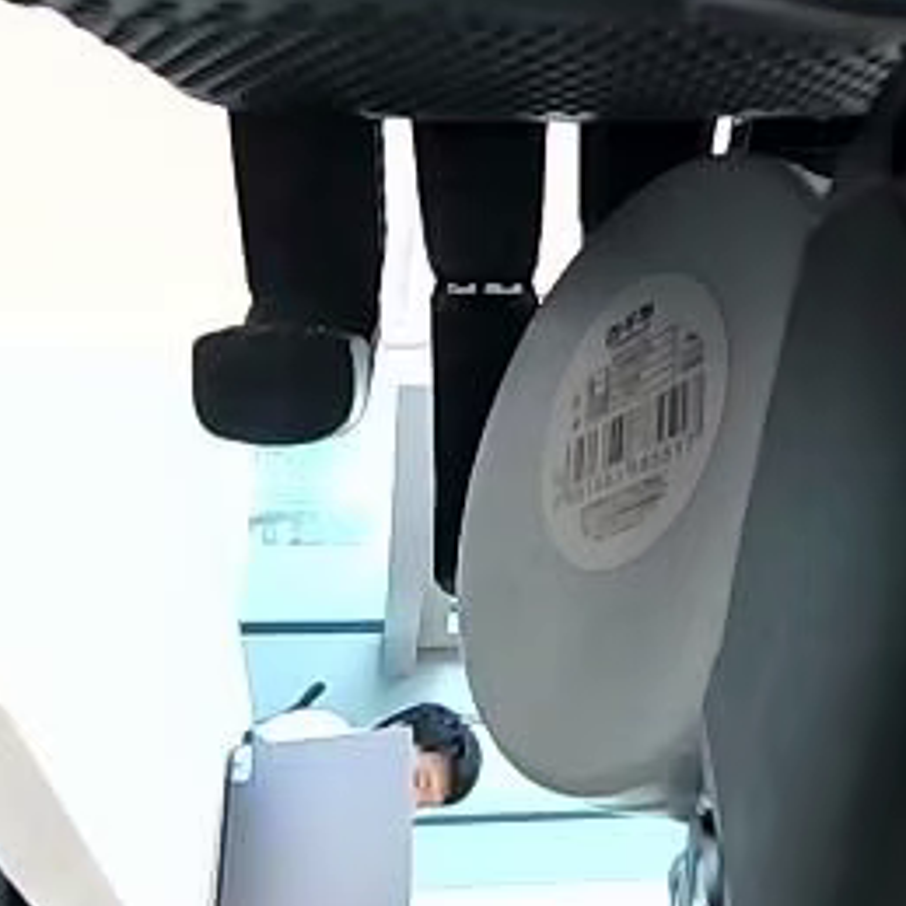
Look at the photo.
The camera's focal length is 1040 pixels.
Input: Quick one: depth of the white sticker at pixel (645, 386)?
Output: 101 millimeters or so.
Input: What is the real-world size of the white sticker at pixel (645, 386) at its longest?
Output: 29 millimeters or so.
